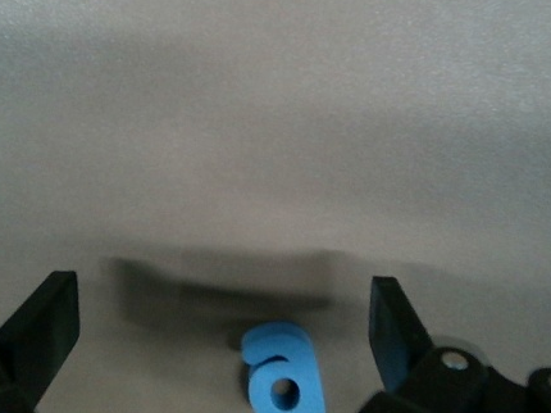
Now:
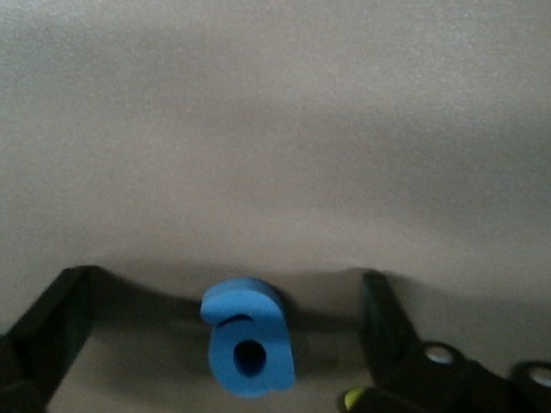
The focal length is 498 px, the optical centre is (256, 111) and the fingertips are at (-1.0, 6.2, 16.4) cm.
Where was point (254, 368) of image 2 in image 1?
[289, 403]
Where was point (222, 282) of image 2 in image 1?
[258, 324]
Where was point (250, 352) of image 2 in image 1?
[285, 389]
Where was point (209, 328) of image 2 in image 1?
[247, 366]
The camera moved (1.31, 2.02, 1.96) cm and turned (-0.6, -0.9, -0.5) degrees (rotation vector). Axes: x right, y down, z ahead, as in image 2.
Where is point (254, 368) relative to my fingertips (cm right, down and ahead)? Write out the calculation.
In image 1: (289, 403)
Lens distortion: small
Without the rotation = (289, 403) rotated by (0.6, 0.9, 0.5) degrees = (294, 397)
Parallax in x = 294 - 254 = 40 px
Pixels from centre = 294 - 256 = 38 px
Depth = (focal length * move right - pixels from centre * move ahead) / parallax = (498 * 1.31 - 38 * 1.96) / 40 = (652.38 - 74.48) / 40 = 577.9 / 40 = 14.4 cm
Right of the camera = (x - centre x) * depth / focal length = (254 - 256) * 14.4 / 498 = -0.1 cm
Down from the camera = (y - centre y) * depth / focal length = (368 - 111) * 14.4 / 498 = 7.4 cm
Offset = (right, down, depth) - fingertips = (-0.1, 7.4, 14.4) - (-1.0, 6.2, 16.4) = (0.9, 1.2, -2.0) cm
Would the fingertips close on that exact spot? maybe
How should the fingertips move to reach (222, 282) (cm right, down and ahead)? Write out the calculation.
In image 1: (258, 324)
Lens distortion: small
Without the rotation = (258, 324) rotated by (0.6, 0.9, 0.5) degrees = (264, 318)
Parallax in x = 264 - 222 = 42 px
Pixels from centre = 264 - 256 = 8 px
Depth = (focal length * move right - pixels from centre * move ahead) / parallax = (498 * 1.31 - 8 * 1.96) / 42 = (652.38 - 15.68) / 42 = 636.7 / 42 = 15.2 cm
Right of the camera = (x - centre x) * depth / focal length = (222 - 256) * 15.2 / 498 = -1.0 cm
Down from the camera = (y - centre y) * depth / focal length = (282 - 111) * 15.2 / 498 = 5.2 cm
Offset = (right, down, depth) - fingertips = (-1.0, 5.2, 15.2) - (-1.0, 6.2, 16.4) = (0.0, -1.0, -1.2) cm
Would the fingertips close on that exact spot? maybe
